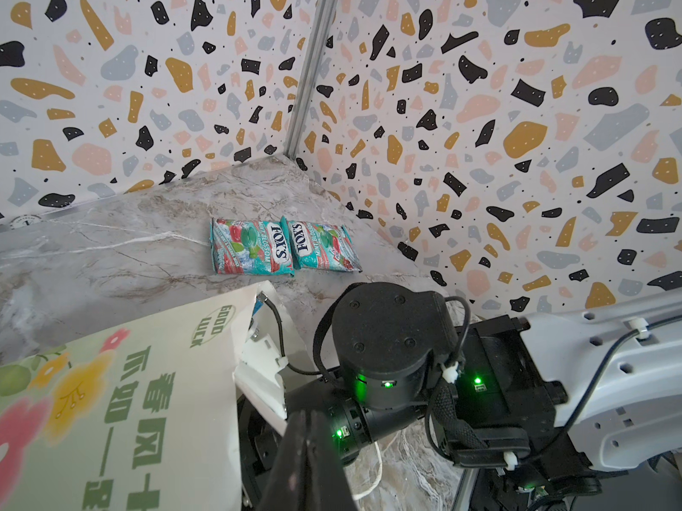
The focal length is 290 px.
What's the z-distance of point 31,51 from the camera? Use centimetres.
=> approx. 33.8 cm
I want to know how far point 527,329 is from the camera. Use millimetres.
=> approx. 222 mm
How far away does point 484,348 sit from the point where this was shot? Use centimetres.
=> approx. 22.1 cm
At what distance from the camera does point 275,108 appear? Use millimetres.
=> approx. 737 mm
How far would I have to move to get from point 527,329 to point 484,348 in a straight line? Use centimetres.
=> approx. 3.2 cm
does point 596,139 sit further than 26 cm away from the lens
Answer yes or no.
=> yes
